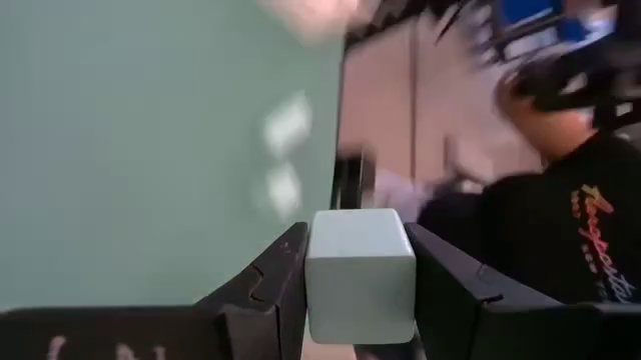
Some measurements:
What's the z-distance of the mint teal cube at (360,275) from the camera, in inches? 3.3
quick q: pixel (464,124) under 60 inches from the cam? No
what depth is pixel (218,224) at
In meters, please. 0.260
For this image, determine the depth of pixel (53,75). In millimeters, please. 193
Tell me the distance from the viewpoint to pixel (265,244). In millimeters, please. 290
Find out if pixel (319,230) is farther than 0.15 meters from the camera No
